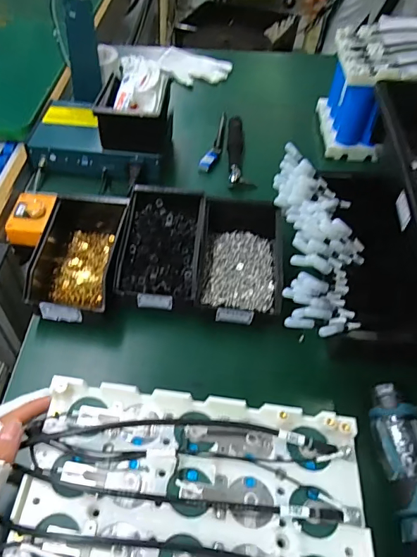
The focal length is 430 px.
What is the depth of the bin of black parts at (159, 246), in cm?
58.1
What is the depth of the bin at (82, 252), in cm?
59.3
